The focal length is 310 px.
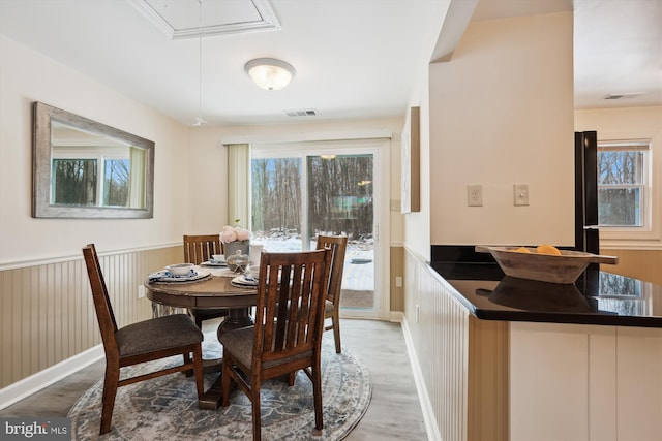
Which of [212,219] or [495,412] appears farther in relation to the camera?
[212,219]

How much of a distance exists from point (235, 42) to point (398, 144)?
198 cm

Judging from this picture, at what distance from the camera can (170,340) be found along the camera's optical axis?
167cm

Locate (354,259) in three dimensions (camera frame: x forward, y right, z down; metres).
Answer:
(3.57, 0.27, 0.46)

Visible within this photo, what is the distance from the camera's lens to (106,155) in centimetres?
257

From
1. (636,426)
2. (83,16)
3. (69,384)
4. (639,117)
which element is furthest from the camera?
(639,117)

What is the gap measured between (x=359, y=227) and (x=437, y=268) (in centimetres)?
200

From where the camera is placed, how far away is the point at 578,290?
3.39 ft

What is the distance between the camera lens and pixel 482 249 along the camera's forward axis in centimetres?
130

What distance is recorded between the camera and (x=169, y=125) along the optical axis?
3.39m

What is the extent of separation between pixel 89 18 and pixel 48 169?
1076 millimetres

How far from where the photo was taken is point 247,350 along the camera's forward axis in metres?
1.53

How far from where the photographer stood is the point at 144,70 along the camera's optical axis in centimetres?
232

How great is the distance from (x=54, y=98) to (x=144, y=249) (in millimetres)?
1413

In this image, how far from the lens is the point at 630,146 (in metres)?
3.10

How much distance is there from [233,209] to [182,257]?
799mm

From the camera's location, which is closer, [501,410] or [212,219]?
[501,410]

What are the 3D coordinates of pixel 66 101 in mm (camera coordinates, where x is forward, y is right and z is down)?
(2262, -1949, -877)

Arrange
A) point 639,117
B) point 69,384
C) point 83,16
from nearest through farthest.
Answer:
point 83,16 < point 69,384 < point 639,117

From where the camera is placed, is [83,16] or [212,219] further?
[212,219]

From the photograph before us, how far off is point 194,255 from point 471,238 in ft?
7.25

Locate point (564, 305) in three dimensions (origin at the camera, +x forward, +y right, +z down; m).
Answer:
(0.86, 0.65, 0.24)

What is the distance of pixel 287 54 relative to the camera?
2090 mm
